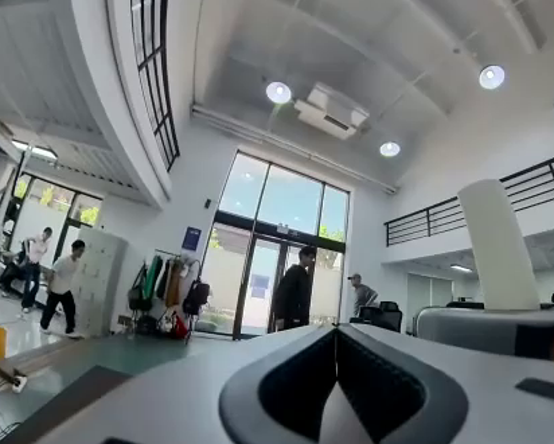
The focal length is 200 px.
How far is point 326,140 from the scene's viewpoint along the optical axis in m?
5.729

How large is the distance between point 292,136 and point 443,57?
4.247m

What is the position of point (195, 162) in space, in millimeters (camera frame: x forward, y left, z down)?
(4795, 1949, -1384)

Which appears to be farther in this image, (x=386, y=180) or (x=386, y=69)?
(x=386, y=180)

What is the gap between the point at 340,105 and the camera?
13.372ft

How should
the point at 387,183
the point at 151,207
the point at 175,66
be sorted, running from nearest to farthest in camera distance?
the point at 175,66 < the point at 151,207 < the point at 387,183

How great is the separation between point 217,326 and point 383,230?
210.31 inches

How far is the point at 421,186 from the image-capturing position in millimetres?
4709

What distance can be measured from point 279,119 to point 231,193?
2428 millimetres

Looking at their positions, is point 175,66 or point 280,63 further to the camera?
point 280,63

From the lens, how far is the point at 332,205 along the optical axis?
5.939m

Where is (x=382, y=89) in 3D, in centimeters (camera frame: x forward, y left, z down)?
(408.8, -244.7, -341.8)

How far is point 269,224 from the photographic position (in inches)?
204.60

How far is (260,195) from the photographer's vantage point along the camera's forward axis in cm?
535.5

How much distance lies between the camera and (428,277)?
5.753 meters

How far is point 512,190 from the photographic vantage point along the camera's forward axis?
89.11 inches

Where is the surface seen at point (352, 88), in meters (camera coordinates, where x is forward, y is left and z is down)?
(4.329, -1.726, -3.433)

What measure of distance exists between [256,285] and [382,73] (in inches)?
232.38

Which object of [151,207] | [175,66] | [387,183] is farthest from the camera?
[387,183]

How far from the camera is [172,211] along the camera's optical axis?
4.348 metres

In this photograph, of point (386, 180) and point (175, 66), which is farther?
point (386, 180)

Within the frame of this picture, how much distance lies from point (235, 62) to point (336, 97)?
2631 millimetres

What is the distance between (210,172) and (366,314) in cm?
441.5
